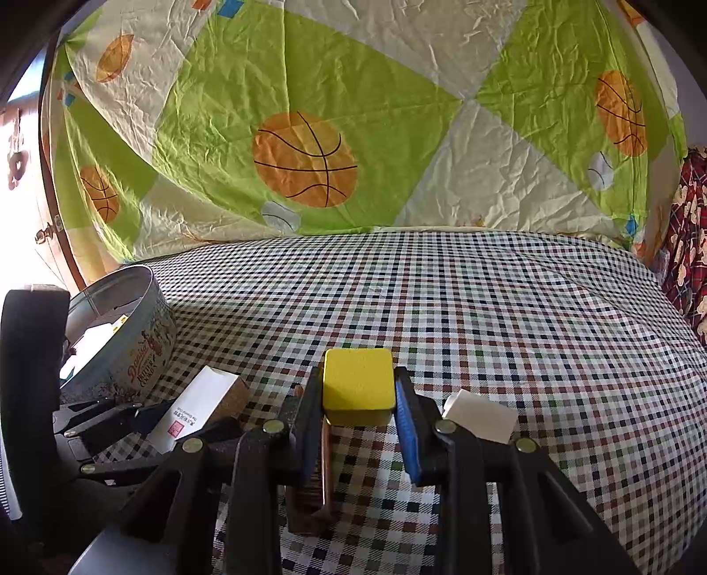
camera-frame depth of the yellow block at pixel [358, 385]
about 4.1 inches
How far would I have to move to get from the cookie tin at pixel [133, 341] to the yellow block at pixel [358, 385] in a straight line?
about 8.0 inches
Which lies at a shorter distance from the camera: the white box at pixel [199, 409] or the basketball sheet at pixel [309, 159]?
the white box
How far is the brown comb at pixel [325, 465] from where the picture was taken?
about 5.0 inches
